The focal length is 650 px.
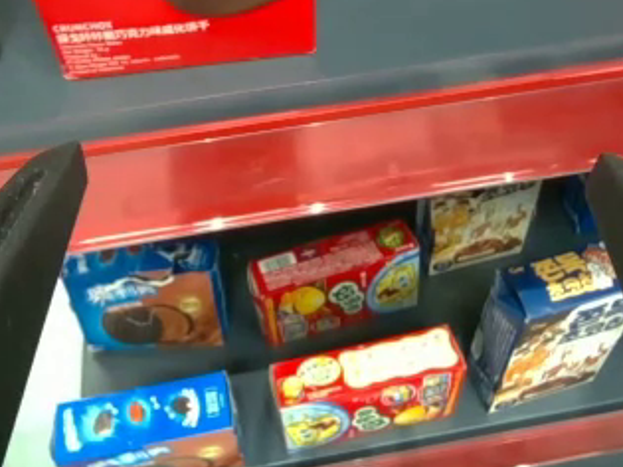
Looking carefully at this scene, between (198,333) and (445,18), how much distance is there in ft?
1.381

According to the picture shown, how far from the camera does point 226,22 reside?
0.224 metres

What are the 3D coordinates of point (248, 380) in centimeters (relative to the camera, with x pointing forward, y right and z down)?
(57.9, -5.7, 13.1)

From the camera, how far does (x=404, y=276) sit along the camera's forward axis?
593 millimetres

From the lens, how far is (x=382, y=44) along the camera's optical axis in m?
0.242

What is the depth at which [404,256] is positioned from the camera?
22.67 inches

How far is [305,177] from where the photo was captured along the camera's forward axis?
0.236 m

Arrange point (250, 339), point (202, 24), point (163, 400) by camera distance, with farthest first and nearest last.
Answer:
1. point (250, 339)
2. point (163, 400)
3. point (202, 24)

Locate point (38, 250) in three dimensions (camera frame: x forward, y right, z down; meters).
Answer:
(0.100, -0.043, 0.003)

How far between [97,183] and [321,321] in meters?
0.398

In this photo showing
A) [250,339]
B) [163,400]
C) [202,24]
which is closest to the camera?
[202,24]

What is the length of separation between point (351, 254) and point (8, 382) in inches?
19.31

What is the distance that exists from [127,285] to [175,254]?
50 millimetres

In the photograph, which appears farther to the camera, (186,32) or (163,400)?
(163,400)

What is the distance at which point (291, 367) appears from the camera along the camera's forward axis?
50.7 cm

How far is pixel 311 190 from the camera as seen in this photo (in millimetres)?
240

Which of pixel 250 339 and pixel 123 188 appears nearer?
pixel 123 188

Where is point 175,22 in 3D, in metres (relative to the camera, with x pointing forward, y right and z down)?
(0.221, -0.048, -0.074)

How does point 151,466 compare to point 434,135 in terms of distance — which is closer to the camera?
point 434,135

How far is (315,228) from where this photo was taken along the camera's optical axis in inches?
23.42

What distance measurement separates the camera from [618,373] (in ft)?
1.927

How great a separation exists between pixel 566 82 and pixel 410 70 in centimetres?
5.7
